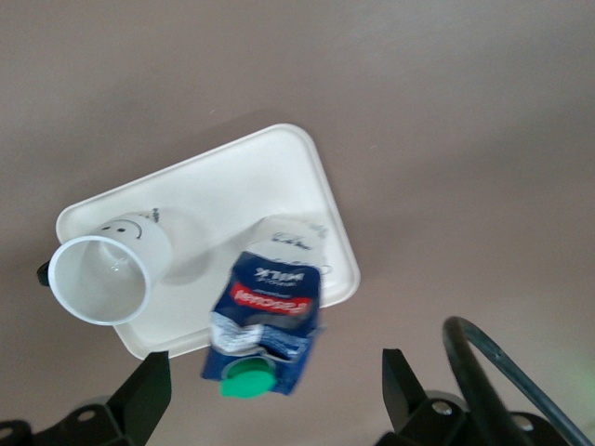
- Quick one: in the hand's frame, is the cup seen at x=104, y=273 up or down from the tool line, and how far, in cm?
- Down by 2 centimeters
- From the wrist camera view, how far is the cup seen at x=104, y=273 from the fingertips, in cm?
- Roughly 32 centimeters
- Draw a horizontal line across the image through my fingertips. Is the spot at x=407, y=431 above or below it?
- Below
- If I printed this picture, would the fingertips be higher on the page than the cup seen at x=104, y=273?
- No
